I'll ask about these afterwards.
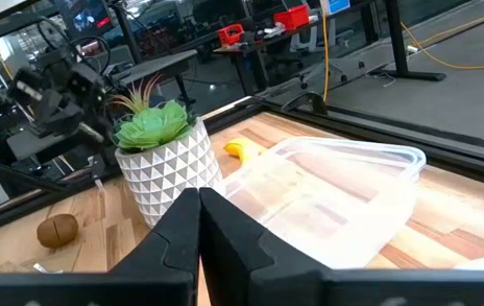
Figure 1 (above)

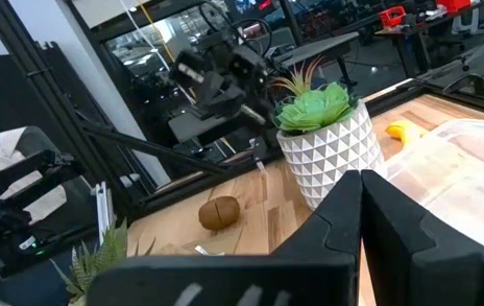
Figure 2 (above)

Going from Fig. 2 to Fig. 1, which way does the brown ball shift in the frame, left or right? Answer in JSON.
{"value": "left"}
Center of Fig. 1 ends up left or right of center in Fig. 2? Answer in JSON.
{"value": "right"}
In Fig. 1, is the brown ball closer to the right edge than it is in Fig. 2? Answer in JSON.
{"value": "no"}
